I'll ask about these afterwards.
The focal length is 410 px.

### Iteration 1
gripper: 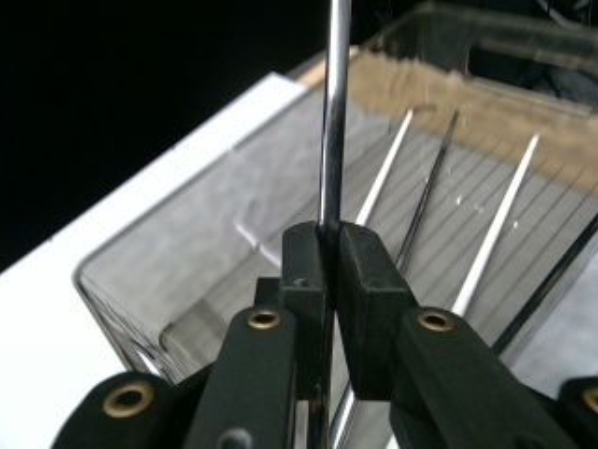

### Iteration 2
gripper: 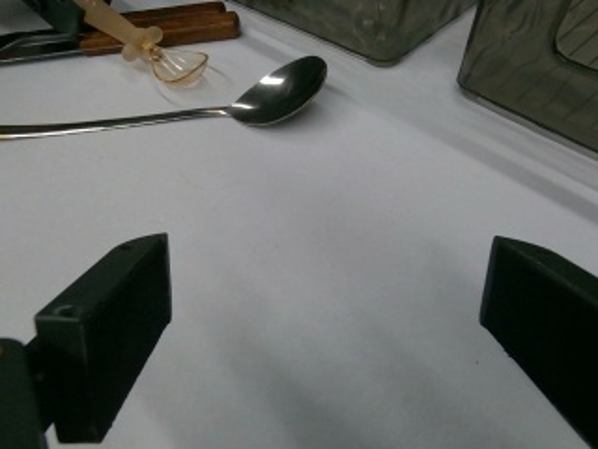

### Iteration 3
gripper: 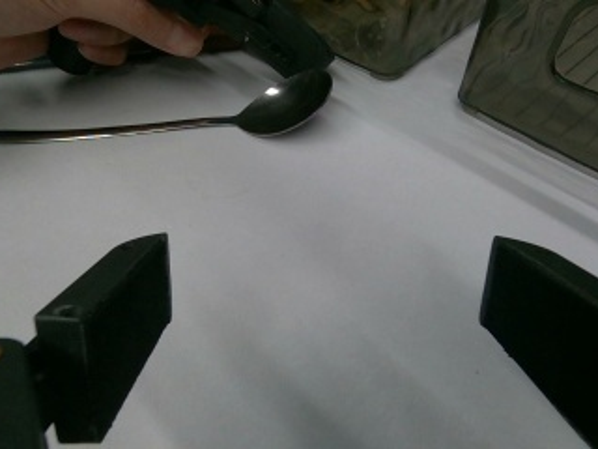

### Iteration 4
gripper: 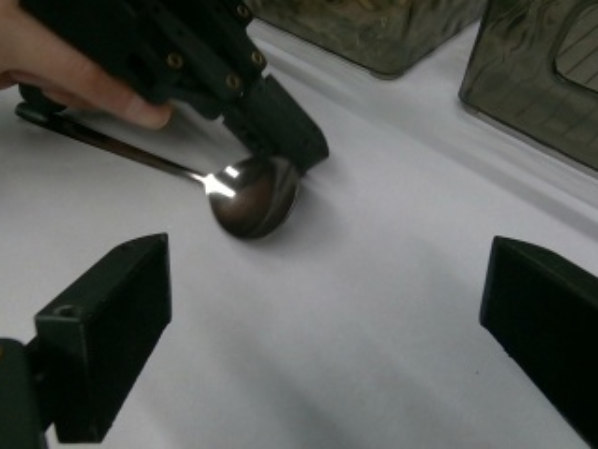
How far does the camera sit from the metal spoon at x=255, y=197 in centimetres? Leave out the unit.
15.2

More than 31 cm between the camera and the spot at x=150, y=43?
nope

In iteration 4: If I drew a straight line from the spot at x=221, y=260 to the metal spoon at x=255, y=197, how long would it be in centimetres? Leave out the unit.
2.8

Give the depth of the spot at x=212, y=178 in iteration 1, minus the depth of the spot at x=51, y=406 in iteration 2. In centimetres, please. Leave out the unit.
15.2

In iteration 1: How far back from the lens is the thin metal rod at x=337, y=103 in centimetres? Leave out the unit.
8.1

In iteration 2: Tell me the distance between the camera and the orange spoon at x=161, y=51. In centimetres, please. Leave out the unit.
23.4

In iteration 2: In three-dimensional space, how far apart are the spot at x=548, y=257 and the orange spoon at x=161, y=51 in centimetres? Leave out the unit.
22.7

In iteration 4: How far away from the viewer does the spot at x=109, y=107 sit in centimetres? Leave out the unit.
14.8

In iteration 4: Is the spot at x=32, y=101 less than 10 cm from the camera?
nope

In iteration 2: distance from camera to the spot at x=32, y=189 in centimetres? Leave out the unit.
18.2

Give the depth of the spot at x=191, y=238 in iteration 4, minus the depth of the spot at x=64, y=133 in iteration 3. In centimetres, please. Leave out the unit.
-4.7

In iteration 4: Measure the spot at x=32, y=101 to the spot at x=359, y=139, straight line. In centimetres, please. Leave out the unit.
16.9

